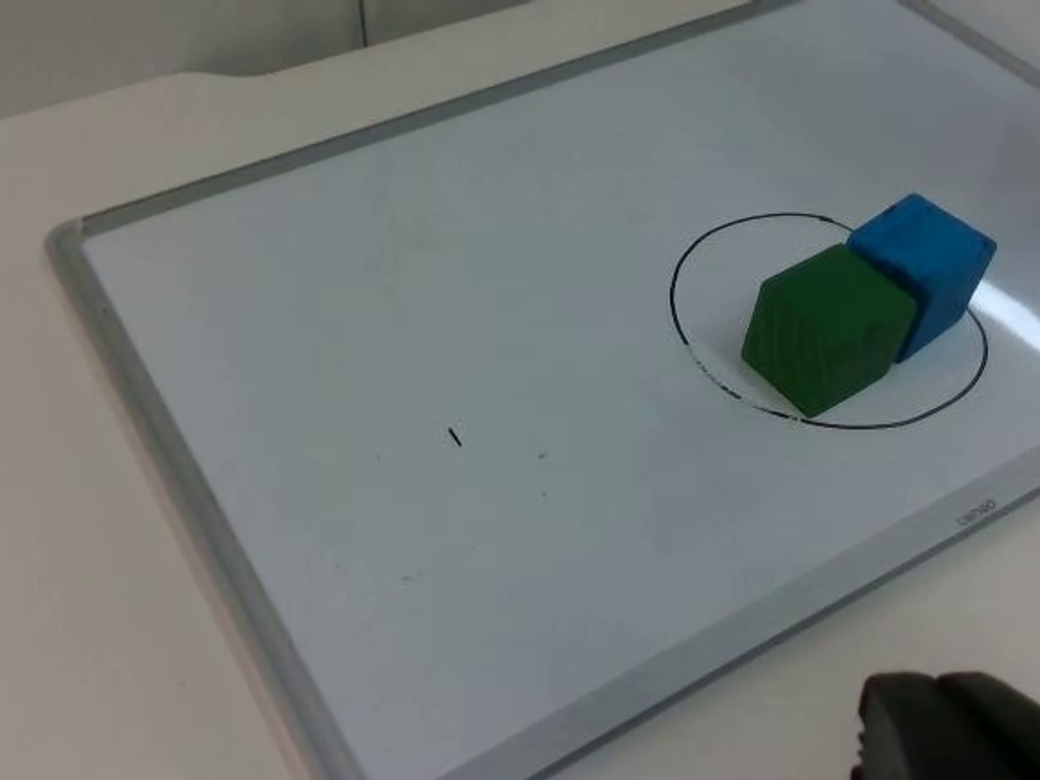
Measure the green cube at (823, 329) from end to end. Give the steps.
Real span ≈ 6.8 cm
Opposite edges: (772, 386), (876, 271)
Span in pixels = √((876 − 772)² + (386 − 271)²) = 155 px
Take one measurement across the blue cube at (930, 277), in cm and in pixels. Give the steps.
Real span ≈ 6.5 cm
Opposite edges: (885, 210), (958, 319)
Span in pixels = √((958 − 885)² + (319 − 210)²) = 131 px
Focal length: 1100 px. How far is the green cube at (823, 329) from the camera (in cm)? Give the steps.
Distance = focal length × real span / span in pixels = 1100 × 6.8 / 155 = 48.3 cm
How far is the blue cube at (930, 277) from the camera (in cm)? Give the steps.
Distance = focal length × real span / span in pixels = 1100 × 6.5 / 131 = 54.6 cm
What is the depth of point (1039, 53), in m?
0.734
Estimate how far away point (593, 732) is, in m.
0.410
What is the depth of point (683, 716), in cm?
41.7
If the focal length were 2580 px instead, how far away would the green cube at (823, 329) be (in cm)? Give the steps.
Distance = focal length × real span / span in pixels = 2580 × 6.8 / 155 = 113.2 cm
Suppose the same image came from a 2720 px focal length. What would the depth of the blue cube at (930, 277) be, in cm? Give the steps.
Distance = focal length × real span / span in pixels = 2720 × 6.5 / 131 = 135.0 cm
